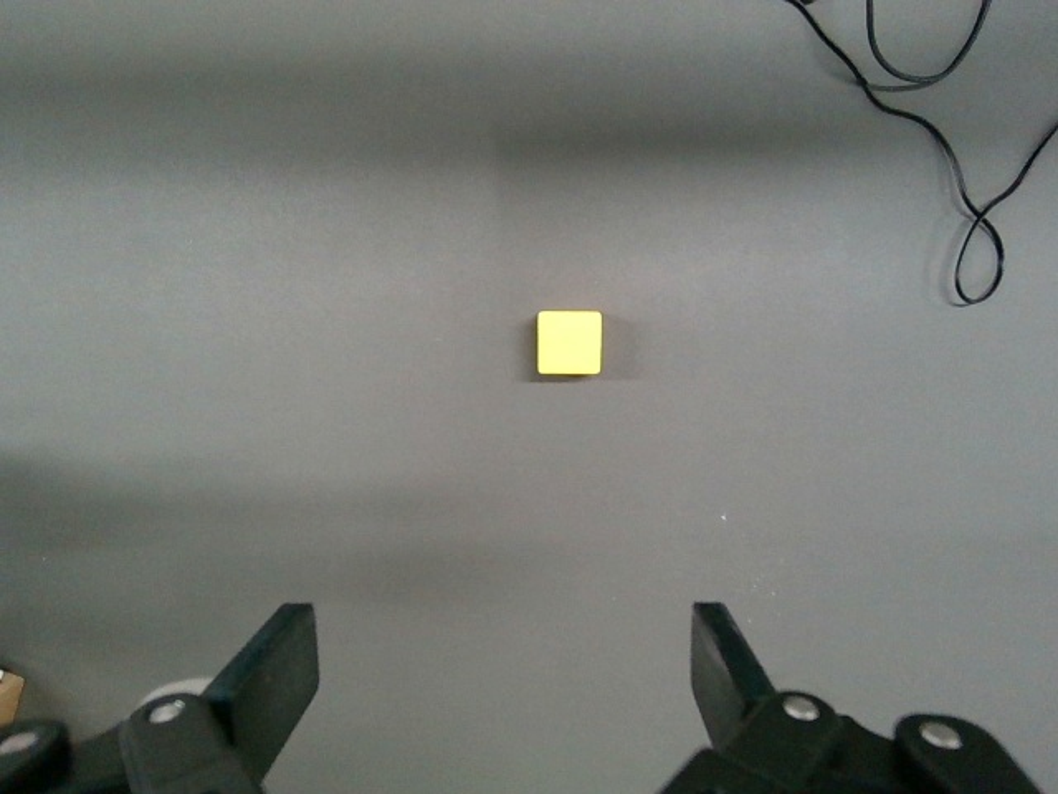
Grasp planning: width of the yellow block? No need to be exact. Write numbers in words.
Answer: five centimetres
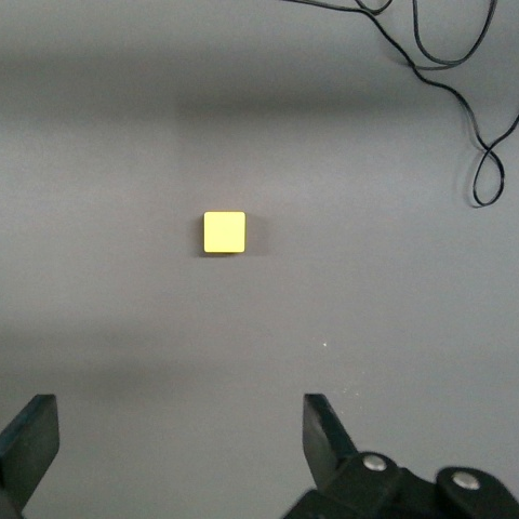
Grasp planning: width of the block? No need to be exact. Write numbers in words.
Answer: five centimetres
